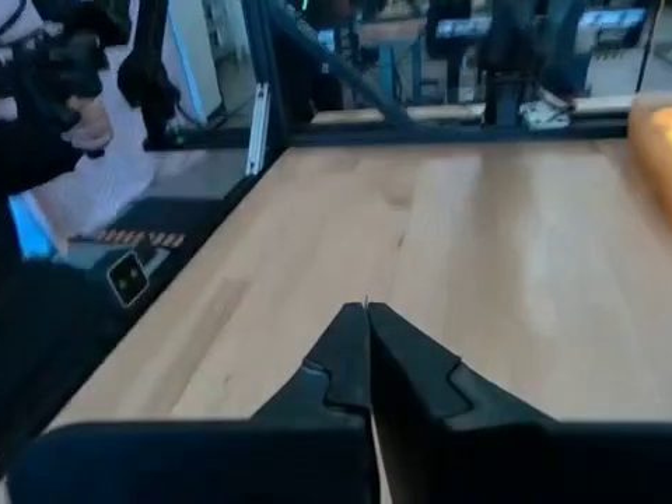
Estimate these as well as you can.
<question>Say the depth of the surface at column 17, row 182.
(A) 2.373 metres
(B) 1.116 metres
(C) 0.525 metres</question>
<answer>C</answer>
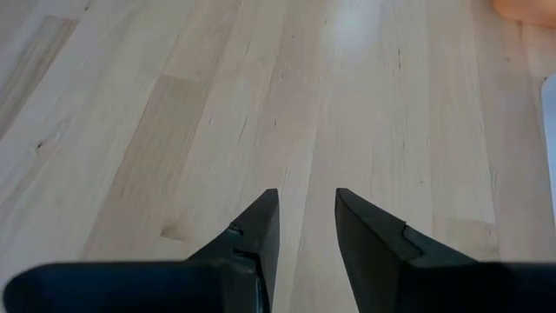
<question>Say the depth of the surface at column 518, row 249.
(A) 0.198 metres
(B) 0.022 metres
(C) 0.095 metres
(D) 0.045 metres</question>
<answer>A</answer>
